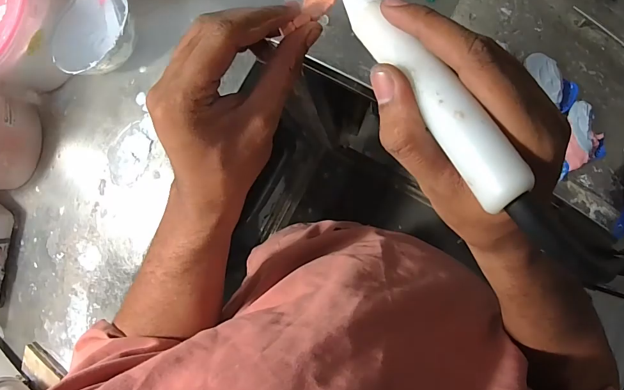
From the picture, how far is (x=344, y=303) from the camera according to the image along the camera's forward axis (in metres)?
0.248

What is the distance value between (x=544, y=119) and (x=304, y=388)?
0.164 meters

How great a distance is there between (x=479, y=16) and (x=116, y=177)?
0.525m

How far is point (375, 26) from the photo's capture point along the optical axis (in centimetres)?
16.7

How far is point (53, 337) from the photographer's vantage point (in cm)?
50.1

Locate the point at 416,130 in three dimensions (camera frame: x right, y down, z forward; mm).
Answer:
(42, -26, 154)

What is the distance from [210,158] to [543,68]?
0.395 m

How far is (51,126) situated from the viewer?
512mm

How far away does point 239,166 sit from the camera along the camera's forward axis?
0.229 m

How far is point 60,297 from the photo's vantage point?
50.5 centimetres

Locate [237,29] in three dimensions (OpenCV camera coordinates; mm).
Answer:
(-39, -84, 187)

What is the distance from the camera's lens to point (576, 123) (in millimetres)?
385

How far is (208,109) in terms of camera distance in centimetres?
19.9

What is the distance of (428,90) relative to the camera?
0.150 metres

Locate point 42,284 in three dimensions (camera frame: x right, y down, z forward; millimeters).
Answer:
(-432, 142, 509)
